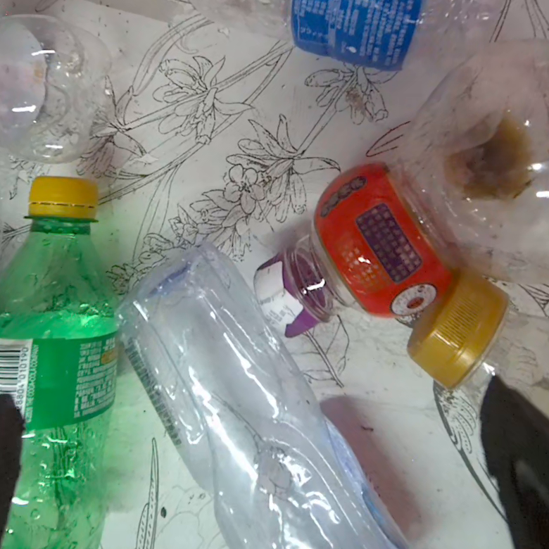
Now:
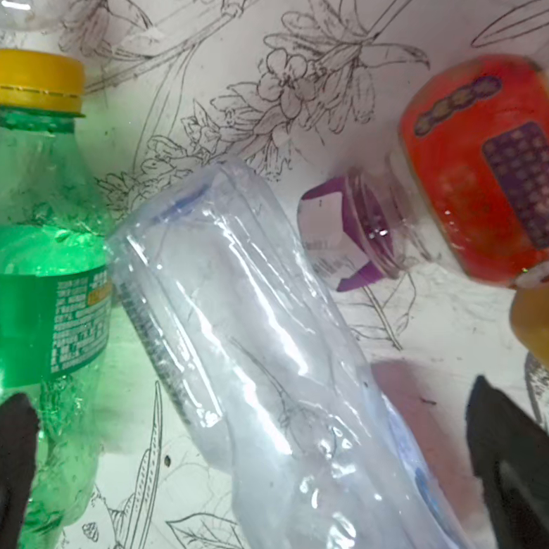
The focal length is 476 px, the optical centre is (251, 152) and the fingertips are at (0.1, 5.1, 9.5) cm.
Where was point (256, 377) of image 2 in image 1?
[234, 421]
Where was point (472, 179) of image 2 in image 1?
[352, 241]
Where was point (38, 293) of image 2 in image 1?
[66, 352]
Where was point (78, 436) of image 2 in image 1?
[88, 498]
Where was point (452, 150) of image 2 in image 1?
[341, 224]
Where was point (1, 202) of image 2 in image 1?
[39, 287]
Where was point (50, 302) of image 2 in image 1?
[75, 359]
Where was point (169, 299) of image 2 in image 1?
[165, 347]
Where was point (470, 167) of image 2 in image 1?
[351, 234]
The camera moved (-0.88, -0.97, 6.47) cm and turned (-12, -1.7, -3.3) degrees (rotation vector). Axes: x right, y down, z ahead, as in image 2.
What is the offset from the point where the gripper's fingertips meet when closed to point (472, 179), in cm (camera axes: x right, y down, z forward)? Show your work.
In image 1: (352, 241)
Lens distortion: small
With the camera's turn undone = (352, 241) rotated by (12, 1.7, 3.3) degrees = (363, 147)
Shift in x = 363 − 472 = -109 px
Pixels from centre = 363 − 251 = 112 px
Depth = (focal length × move right − pixels from centre × move ahead) ÷ shift = (476 × (-0.88) − 112 × 6.47) ÷ (-109) = (-418.88 − 724.64) ÷ (-109) = -1143.52 ÷ (-109) = 10.5 cm
Right of the camera = (x − centre x) × depth ÷ focal length = (472 − 251) × 10.5 ÷ 476 = 4.9 cm
Down from the camera = (y − centre y) × depth ÷ focal length = (179 − 152) × 10.5 ÷ 476 = 0.6 cm
Offset = (right, down, depth) − fingertips = (4.9, 0.6, 10.5) − (0.1, 5.1, 9.5) = (4.8, -4.5, 1.0) cm
Would closing now pinch that exact spot? no
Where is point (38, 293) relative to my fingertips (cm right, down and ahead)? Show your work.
In image 1: (66, 352)
Lens distortion: small, but non-square pixels can throw off triangulation
Depth ≈ 14.2 cm
Right of the camera ≈ -6.4 cm
Down from the camera ≈ 3.9 cm
Offset = (right, down, depth) − fingertips = (-6.4, 3.9, 14.2) − (0.1, 5.1, 9.5) = (-6.5, -1.2, 4.7) cm
Would closing now pinch that exact spot? no
